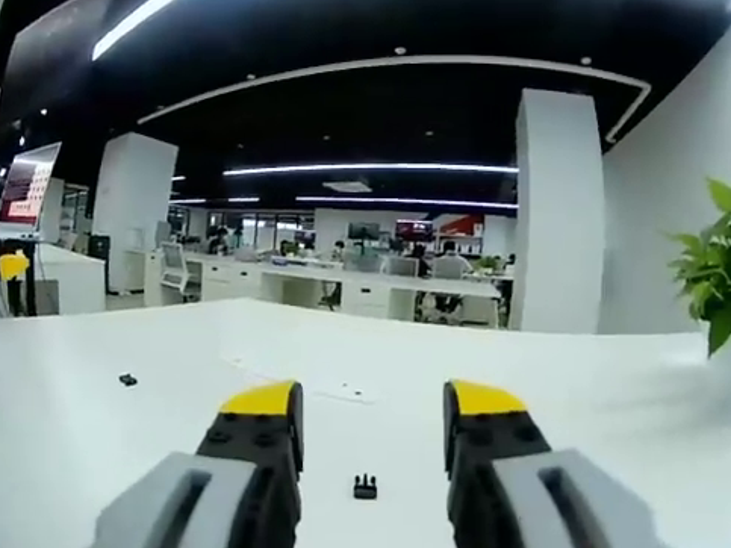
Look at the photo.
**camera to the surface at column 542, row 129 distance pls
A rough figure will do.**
225 cm.

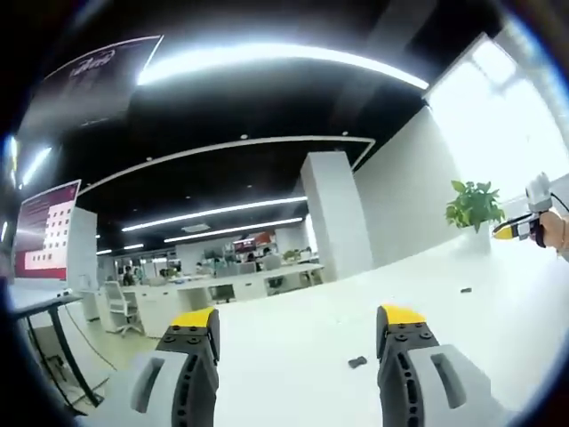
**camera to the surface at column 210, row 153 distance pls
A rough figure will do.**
255 cm.

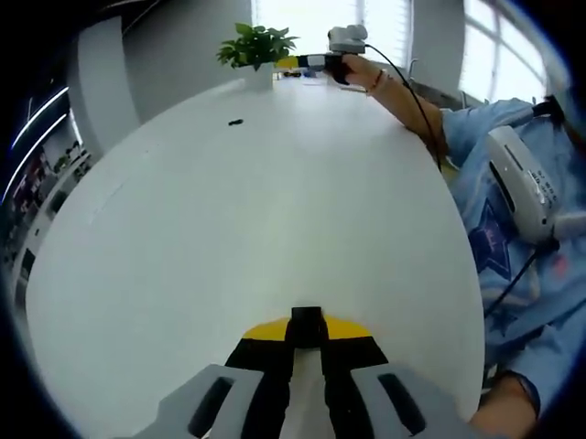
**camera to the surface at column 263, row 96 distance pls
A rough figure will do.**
54 cm.

